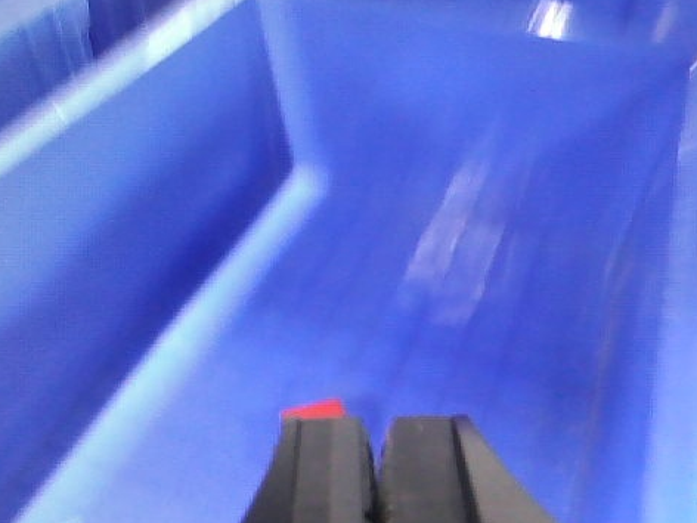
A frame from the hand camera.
**Question:** Can you tell how far point <604, 67> is from the camera, in m?
**Answer:** Around 0.496 m.

**Question:** Depth difference? point <313, 182> vs. point <563, 451>. I need it in m.
**Answer:** I'd say 0.214 m.

**Question:** Calculate the distance from point <313, 182> to point <67, 353>. I need it in m.
**Answer:** It comes to 0.274 m.

